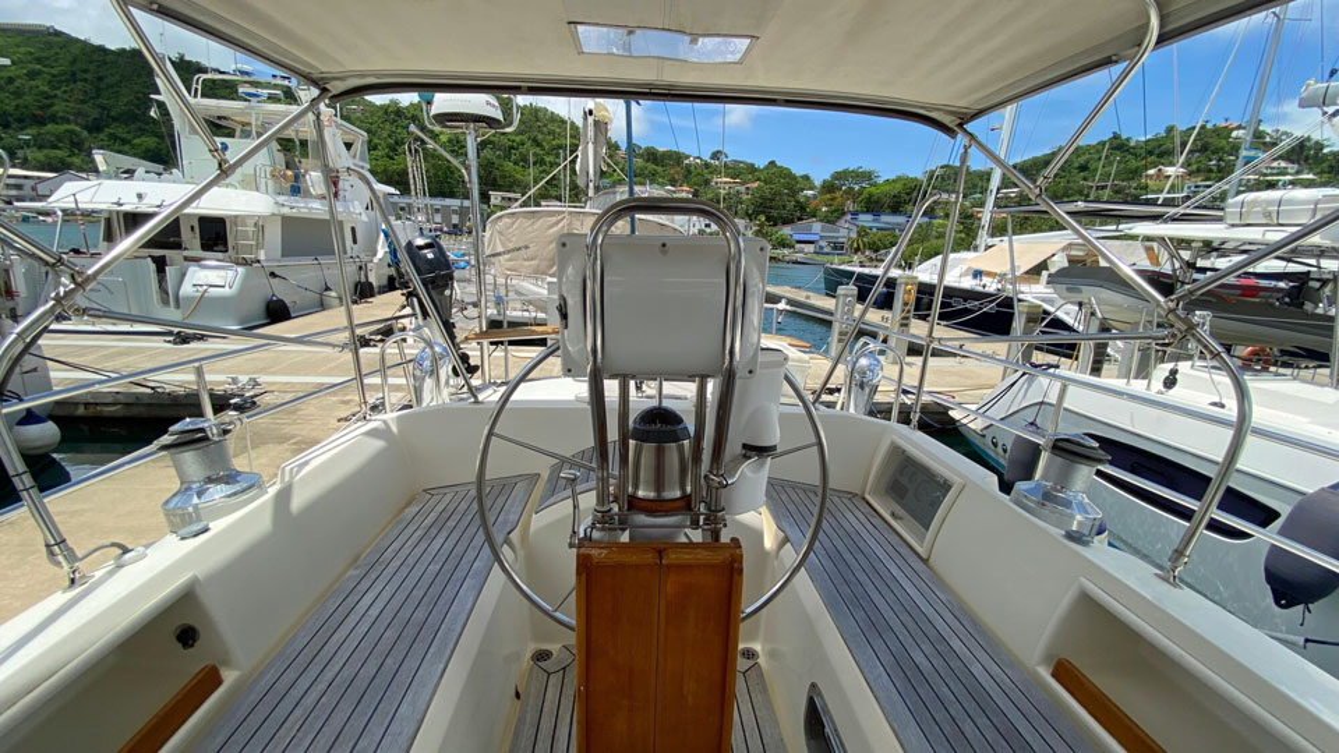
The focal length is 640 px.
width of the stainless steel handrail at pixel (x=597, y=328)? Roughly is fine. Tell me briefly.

0.3 m wide.

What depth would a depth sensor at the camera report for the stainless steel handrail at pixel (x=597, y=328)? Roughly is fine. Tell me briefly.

Close to 1.4 m.

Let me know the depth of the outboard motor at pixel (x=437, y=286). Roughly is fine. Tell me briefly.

4.1 m from the camera.

